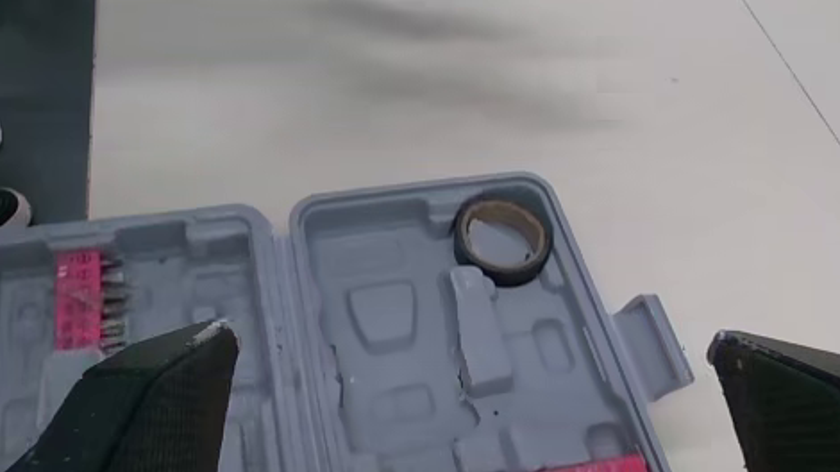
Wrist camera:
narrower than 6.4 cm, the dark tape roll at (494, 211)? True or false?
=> True
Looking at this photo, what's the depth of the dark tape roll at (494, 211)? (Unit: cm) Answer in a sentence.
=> The camera's distance to the dark tape roll at (494, 211) comes out to 31.7 cm.
